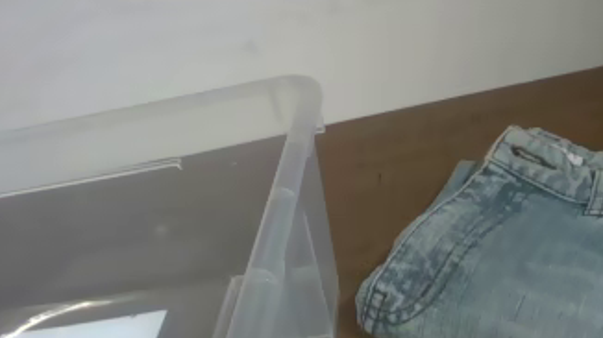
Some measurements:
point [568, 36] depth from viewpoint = 58.2 centimeters
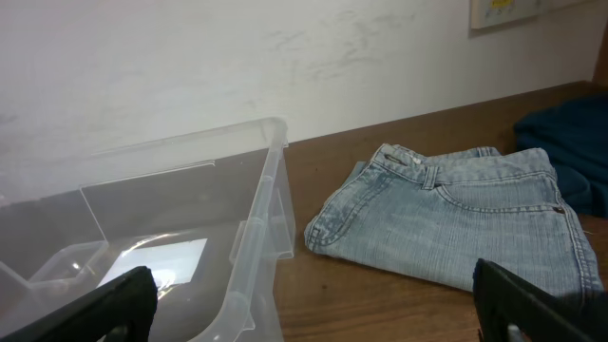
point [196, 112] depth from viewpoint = 59.7 centimeters
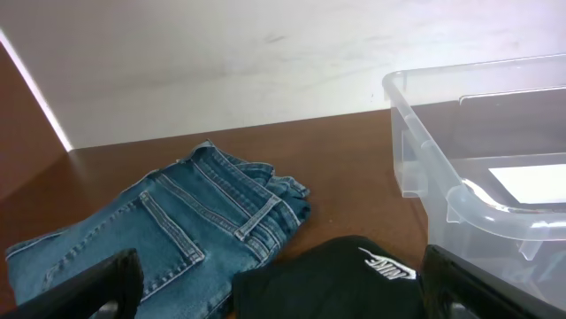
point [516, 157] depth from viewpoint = 39.4 centimeters
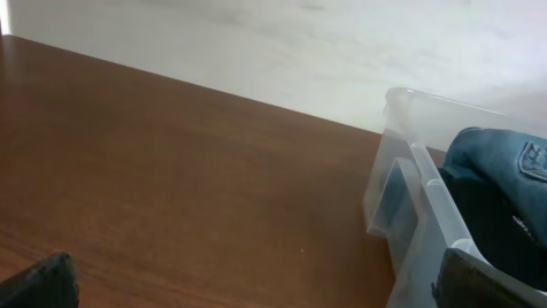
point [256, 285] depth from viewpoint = 31.3 centimeters
